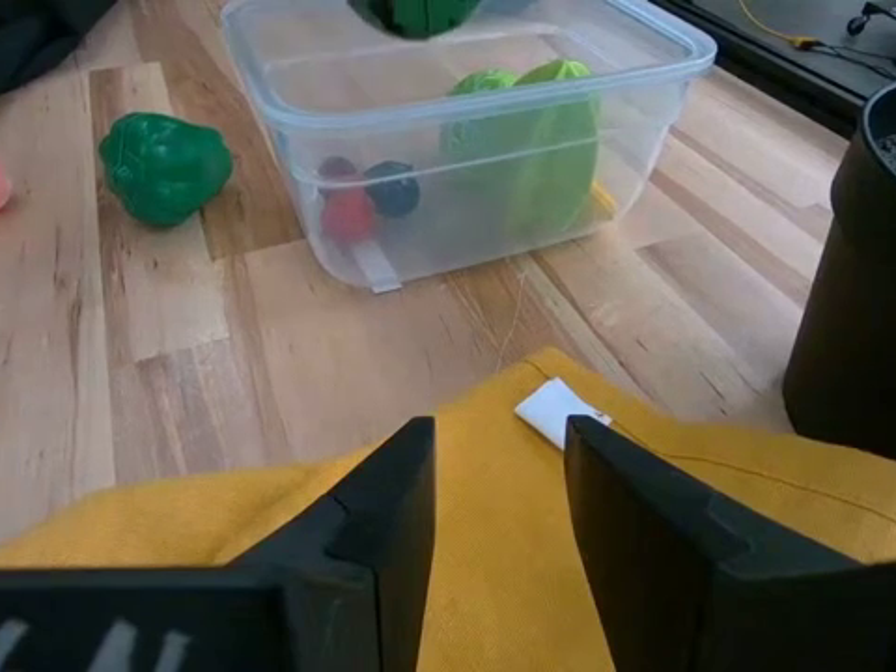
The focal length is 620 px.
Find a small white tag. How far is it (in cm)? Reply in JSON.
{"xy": [544, 409], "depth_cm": 19.3}
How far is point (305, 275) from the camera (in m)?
0.260
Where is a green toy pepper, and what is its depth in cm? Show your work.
Pixel: (167, 157)
Edges: (118, 196), (203, 127)
Span in pixels = √((203 − 118)² + (196 − 127)²) = 109 px
True span ≈ 4.7 cm
Distance from the camera = focal length × true span / span in pixels = 620 × 4.7 / 109 = 26.7 cm
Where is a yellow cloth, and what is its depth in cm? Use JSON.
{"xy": [510, 613], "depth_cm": 16.1}
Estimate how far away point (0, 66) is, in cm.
36.2
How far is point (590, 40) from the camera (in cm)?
29.3
